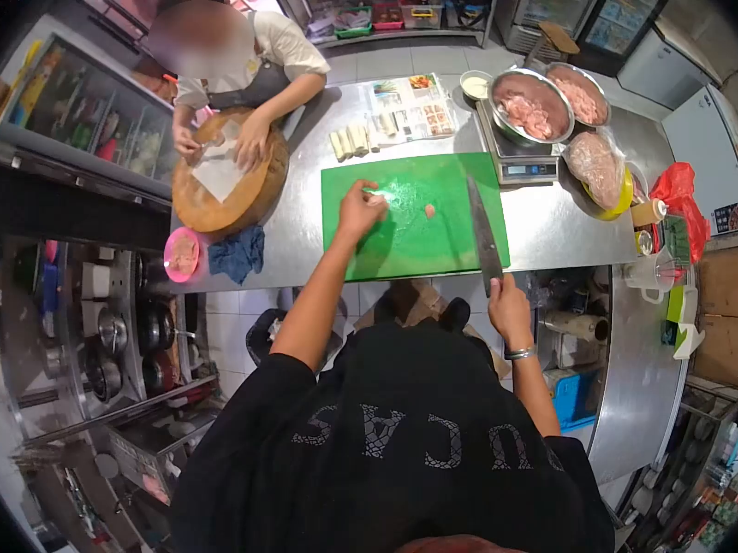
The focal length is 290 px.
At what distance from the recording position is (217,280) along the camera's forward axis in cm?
73.0

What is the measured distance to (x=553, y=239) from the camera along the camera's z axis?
0.58m

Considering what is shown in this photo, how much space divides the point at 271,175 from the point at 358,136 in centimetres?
24.4

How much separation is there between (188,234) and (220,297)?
996mm

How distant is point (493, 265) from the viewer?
0.52 metres

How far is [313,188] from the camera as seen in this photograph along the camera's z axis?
0.69 metres

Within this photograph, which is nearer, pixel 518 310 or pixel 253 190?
pixel 518 310

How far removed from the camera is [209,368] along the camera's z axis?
1560 mm

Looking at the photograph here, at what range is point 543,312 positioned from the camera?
3.905ft

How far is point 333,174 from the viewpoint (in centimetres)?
68.4

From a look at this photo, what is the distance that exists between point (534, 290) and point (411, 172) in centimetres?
99.6

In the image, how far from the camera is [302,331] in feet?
1.40

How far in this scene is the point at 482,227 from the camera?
51.4cm

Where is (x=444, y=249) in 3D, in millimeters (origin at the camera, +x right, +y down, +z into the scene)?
(171, -61, 628)

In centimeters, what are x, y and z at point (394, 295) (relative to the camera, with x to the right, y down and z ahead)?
(12.9, 9.3, 141.7)

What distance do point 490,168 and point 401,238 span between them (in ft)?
0.93

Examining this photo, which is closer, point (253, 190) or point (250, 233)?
point (253, 190)

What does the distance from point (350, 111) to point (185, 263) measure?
0.65 meters

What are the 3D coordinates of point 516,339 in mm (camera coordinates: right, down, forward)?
(249, 107, 426)

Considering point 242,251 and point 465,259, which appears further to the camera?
point 242,251

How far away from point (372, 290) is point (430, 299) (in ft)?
0.98
